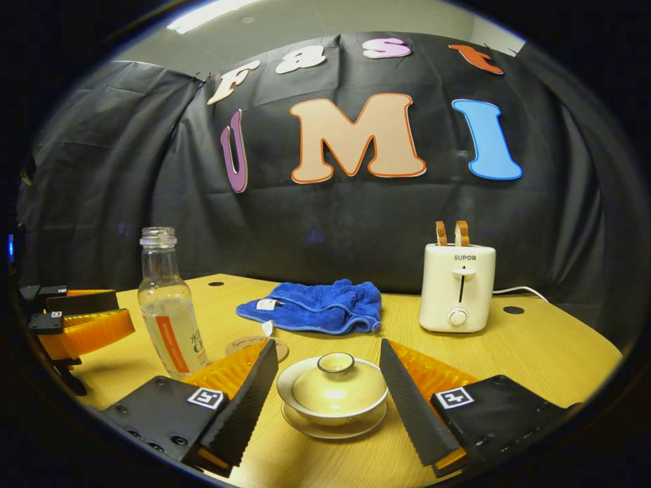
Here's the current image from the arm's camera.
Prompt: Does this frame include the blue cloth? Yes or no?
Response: yes

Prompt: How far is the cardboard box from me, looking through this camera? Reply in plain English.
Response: I can't spot any cardboard box.

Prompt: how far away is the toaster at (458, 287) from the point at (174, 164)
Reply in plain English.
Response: The straight-line distance between the point at (174, 164) and the toaster at (458, 287) is 1.147 metres.

